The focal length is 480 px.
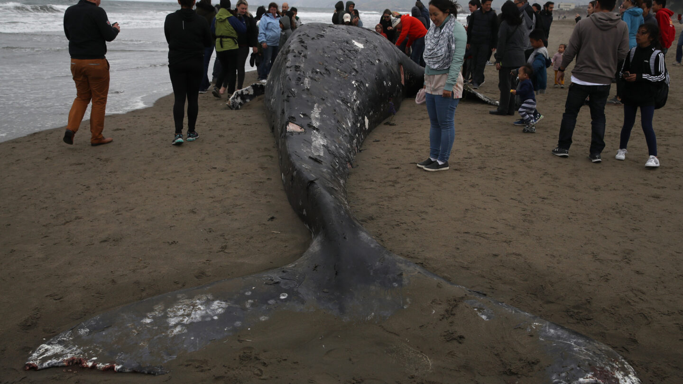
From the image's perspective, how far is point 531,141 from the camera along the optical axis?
22.7ft

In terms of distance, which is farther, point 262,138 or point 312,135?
point 262,138

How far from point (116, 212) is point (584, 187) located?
481cm

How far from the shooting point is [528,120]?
24.3 feet

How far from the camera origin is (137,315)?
2.53m

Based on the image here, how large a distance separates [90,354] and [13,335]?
0.85 m

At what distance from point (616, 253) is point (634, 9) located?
727 cm

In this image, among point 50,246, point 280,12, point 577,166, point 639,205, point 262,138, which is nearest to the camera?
point 50,246

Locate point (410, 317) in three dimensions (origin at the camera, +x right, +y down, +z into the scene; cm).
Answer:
(38, 70, 268)

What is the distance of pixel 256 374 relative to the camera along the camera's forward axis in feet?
7.72

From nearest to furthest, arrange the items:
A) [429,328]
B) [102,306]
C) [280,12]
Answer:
[429,328], [102,306], [280,12]

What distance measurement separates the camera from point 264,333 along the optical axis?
2.57 metres

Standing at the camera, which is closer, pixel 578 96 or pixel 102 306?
pixel 102 306

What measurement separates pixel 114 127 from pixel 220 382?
634cm

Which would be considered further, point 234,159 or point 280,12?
point 280,12

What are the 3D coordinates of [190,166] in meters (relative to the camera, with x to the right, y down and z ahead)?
(-1.82, -0.31, 5.79)

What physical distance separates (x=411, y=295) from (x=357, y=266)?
38 cm

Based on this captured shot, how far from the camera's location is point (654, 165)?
5711 millimetres

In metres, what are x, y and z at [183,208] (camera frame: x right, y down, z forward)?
(-1.52, 0.16, 4.62)

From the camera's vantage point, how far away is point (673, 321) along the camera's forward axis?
2994mm

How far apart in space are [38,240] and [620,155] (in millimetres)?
6411

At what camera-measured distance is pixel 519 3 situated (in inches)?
368

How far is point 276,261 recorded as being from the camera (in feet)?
12.1
